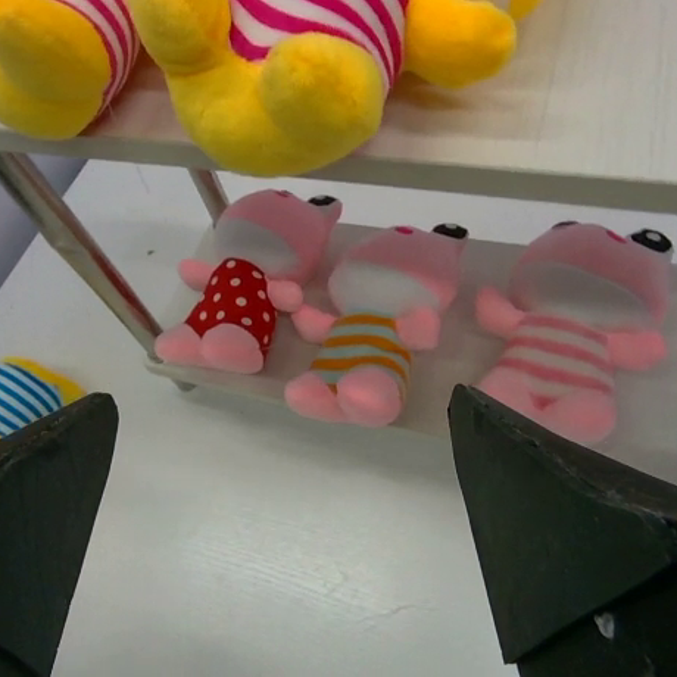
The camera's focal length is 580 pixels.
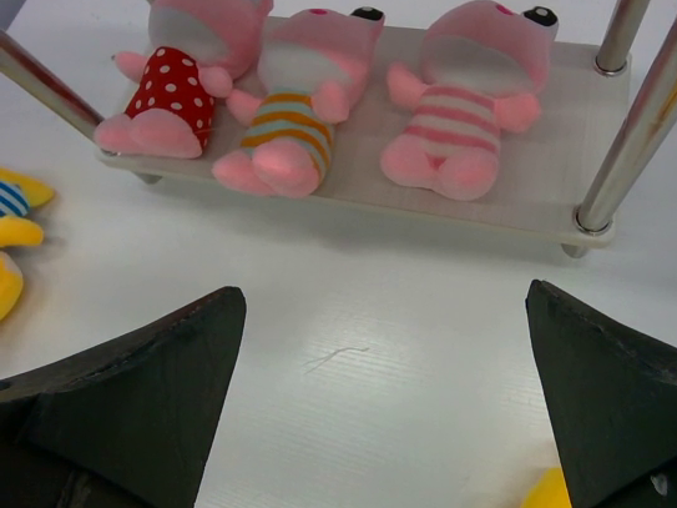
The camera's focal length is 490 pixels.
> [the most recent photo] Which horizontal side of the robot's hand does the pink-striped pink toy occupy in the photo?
Right
